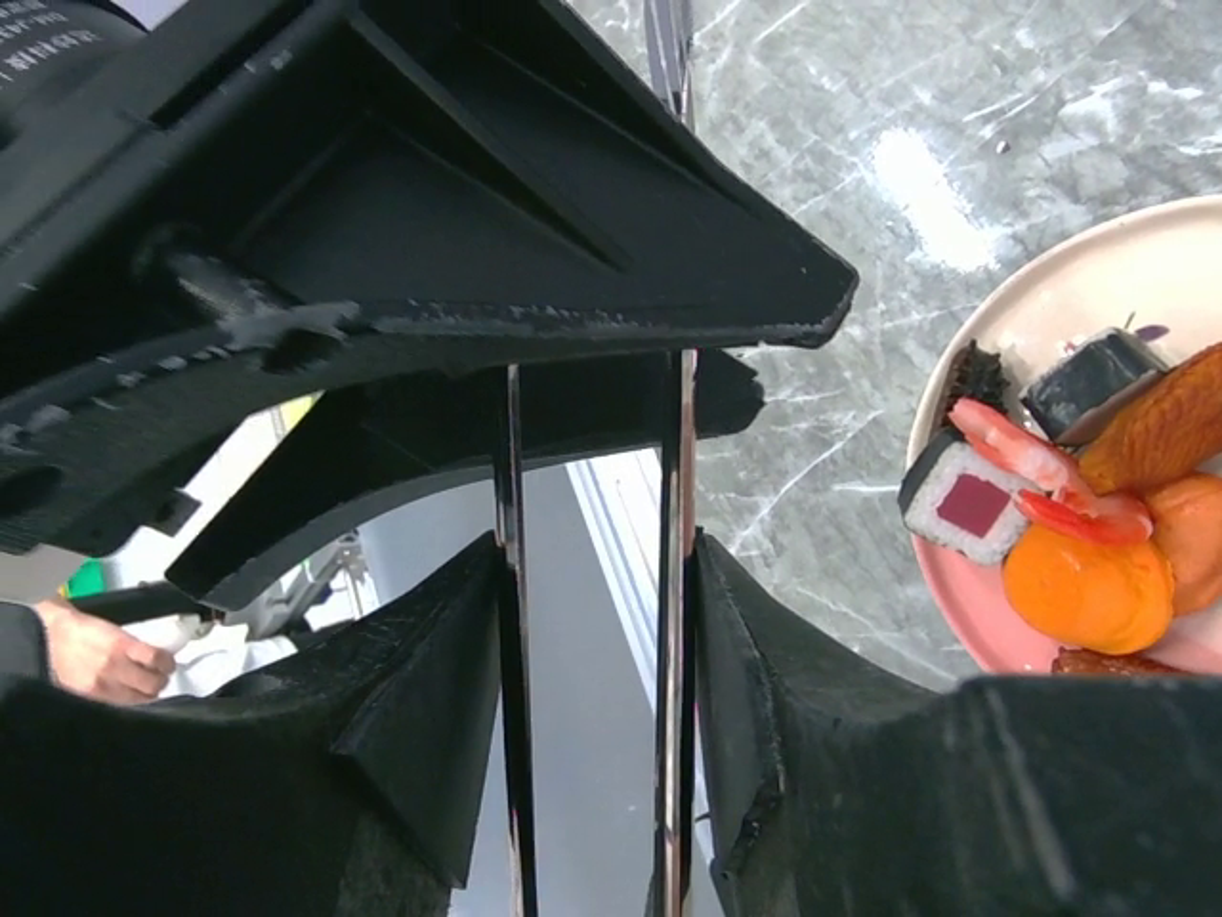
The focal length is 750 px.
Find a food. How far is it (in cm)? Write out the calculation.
Position in the image: (1114, 367)
Endpoints: (1068, 357), (1117, 411)
Size in pixels = √((1117 - 1068)² + (411 - 357)²) = 73 px
Physical size ≈ 2.4 cm
Depth = focal length × physical size / size in pixels = 750 × 2.4 / 73 = 24.7 cm
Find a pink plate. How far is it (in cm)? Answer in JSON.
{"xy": [1142, 272], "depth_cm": 27.7}
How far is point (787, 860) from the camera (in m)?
0.07
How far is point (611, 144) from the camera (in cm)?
11.2
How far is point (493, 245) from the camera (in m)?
0.10
